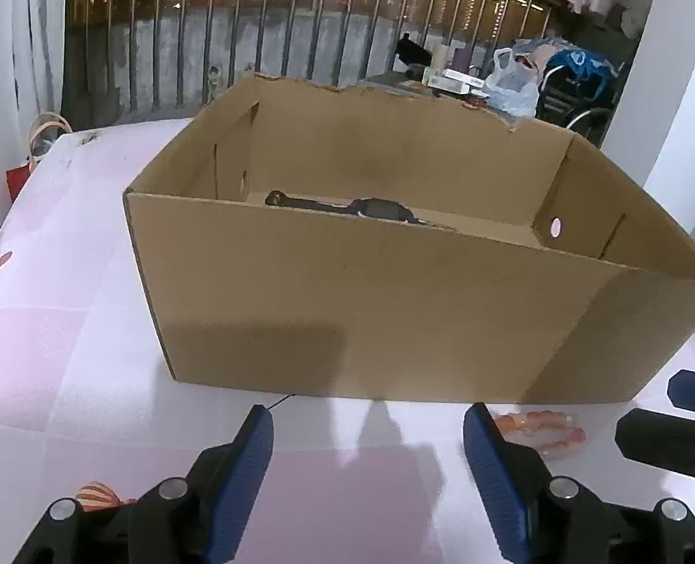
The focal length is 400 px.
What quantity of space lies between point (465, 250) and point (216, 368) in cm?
13.0

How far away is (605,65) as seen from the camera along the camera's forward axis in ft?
4.06

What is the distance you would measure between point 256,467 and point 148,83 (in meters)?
2.44

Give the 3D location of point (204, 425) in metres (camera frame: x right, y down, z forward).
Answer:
(-0.072, 0.070, 0.180)

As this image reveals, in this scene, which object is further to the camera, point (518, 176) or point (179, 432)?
point (518, 176)

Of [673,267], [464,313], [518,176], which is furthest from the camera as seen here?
[518,176]

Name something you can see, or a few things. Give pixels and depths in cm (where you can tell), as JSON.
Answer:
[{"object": "box", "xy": [367, 304], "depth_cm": 15.5}, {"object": "watch", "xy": [367, 207]}, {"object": "orange bracelet", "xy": [549, 424]}]

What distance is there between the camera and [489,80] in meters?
1.13

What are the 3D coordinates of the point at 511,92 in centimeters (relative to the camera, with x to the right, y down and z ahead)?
(51.0, -61.9, 109.6)

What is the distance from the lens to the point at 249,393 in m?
0.20

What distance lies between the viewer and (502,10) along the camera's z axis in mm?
1820

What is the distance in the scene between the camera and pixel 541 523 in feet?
0.21

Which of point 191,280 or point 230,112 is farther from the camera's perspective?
point 230,112

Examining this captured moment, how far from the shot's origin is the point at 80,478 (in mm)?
143

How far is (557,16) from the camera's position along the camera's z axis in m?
1.78

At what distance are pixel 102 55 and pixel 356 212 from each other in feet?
7.61

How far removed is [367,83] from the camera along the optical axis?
1.14 metres

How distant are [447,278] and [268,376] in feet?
0.33
